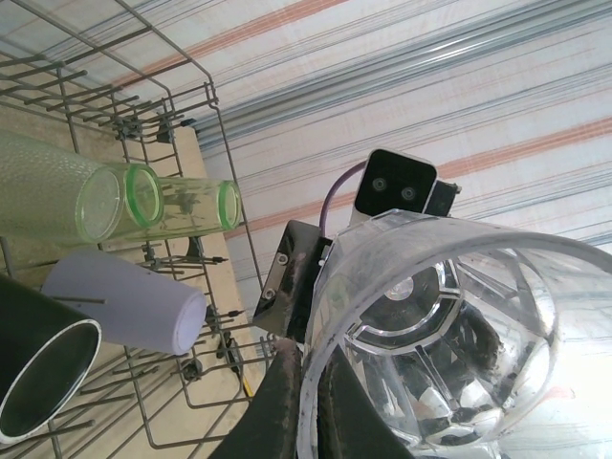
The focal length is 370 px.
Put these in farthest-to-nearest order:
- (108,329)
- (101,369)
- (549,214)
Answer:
(549,214)
(101,369)
(108,329)

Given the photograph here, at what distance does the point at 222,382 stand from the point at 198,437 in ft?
0.39

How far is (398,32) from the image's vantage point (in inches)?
27.71

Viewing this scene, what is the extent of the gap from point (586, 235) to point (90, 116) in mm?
946

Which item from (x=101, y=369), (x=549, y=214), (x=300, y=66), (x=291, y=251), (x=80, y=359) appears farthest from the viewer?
(x=549, y=214)

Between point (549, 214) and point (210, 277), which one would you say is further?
point (549, 214)

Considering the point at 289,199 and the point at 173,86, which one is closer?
the point at 173,86

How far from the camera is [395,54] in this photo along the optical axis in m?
0.79

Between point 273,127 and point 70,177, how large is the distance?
2.216 feet

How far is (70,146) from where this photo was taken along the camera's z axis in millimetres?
448

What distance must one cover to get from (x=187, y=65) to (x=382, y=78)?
16.69 inches

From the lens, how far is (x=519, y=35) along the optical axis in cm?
77.0

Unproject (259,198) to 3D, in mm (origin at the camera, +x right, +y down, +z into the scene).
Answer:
(-102, -69, 899)

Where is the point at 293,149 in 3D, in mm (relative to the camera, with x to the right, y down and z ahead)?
(-21, -182, 878)

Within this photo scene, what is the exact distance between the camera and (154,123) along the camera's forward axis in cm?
52.5

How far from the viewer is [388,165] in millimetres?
221

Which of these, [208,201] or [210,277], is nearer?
[208,201]

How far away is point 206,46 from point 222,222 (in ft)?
1.05

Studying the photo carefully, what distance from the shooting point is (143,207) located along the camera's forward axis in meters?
0.36

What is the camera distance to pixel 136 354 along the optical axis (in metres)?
0.46

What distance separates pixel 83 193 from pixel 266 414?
0.780 ft

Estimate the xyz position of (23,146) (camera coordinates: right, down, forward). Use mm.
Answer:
(-187, -54, 247)

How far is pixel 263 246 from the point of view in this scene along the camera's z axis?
0.91 m
